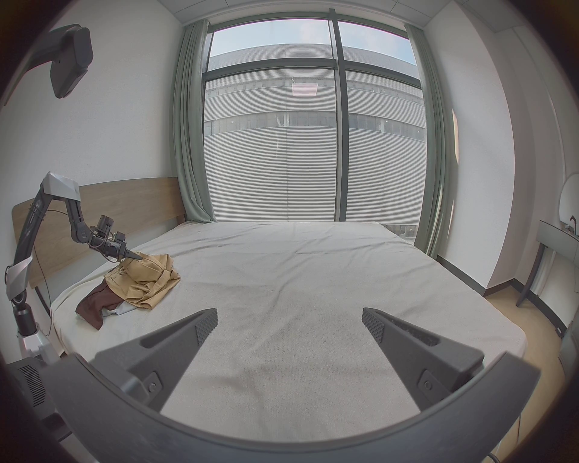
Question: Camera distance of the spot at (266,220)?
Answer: Approx. 1.61 m

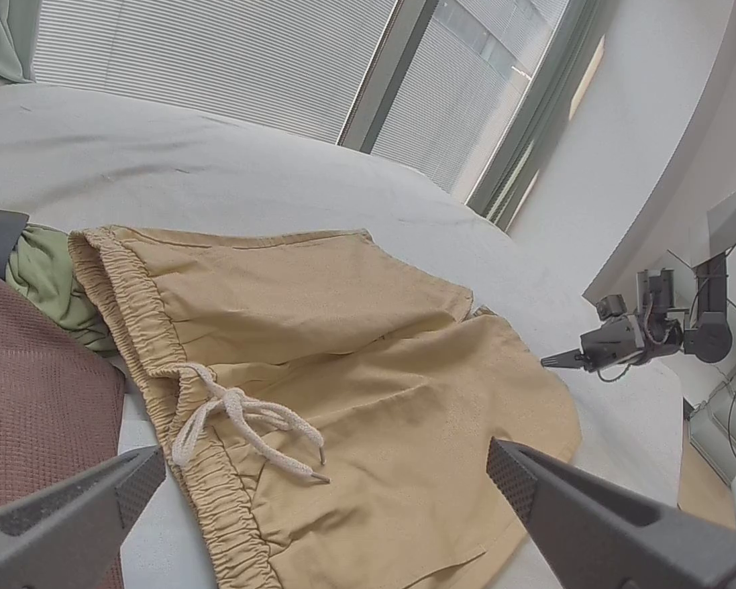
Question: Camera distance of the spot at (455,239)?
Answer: Approx. 0.90 m

